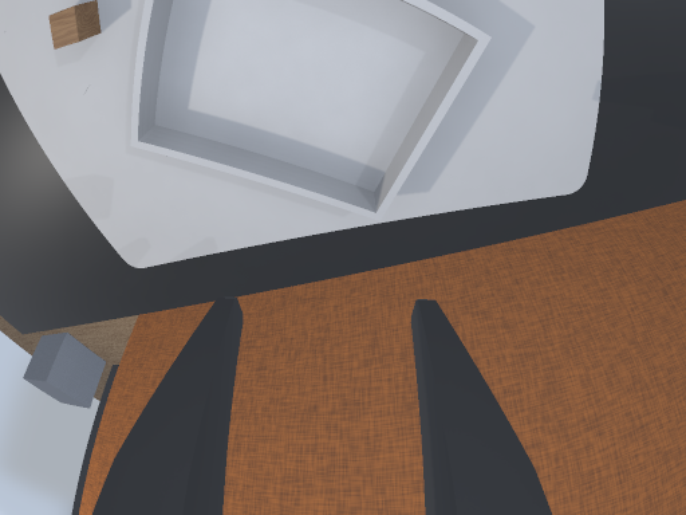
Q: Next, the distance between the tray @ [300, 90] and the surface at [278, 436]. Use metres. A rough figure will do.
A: Around 0.56 m, point to point.
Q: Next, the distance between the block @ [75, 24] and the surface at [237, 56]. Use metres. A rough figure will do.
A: Around 0.11 m, point to point.
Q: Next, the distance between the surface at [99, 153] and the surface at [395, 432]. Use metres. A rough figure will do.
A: Around 0.54 m, point to point.
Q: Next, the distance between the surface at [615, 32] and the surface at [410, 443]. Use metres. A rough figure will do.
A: Around 0.56 m, point to point.
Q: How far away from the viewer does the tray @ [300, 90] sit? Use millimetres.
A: Roughly 192 mm from the viewpoint.
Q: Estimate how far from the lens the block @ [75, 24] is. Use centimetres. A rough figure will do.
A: Maybe 12 cm.
